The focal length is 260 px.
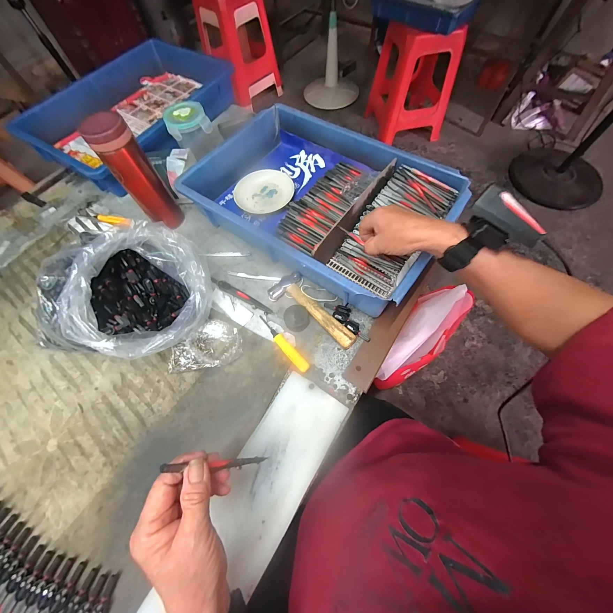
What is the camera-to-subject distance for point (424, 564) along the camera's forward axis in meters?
0.18

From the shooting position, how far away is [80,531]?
0.32m

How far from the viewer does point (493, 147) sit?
1507 mm

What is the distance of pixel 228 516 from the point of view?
0.31 meters

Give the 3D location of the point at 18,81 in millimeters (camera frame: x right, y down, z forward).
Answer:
(-1522, -1192, 1385)

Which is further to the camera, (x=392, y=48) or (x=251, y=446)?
(x=392, y=48)

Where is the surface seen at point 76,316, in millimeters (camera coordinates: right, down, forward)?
(-286, 12, 326)

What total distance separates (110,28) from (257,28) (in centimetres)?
90.6

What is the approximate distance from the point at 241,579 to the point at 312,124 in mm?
710

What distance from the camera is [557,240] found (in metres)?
1.40

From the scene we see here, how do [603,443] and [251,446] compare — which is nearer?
[603,443]

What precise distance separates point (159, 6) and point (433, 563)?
2.98 m

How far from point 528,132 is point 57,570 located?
99.03 inches

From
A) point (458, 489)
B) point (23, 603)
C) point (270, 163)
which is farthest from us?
point (270, 163)

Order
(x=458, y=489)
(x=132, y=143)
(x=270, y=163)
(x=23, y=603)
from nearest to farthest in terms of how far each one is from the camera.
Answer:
(x=458, y=489)
(x=23, y=603)
(x=132, y=143)
(x=270, y=163)

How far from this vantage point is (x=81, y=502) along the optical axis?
1.079 ft

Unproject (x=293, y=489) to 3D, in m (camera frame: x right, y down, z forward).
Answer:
(-0.016, 0.219, 0.315)

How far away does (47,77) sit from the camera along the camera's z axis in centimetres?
176.5

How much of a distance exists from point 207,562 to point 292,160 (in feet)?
2.11

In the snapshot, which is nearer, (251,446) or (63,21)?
(251,446)

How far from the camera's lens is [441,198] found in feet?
1.47

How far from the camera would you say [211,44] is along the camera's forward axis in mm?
1559

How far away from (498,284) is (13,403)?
659 millimetres
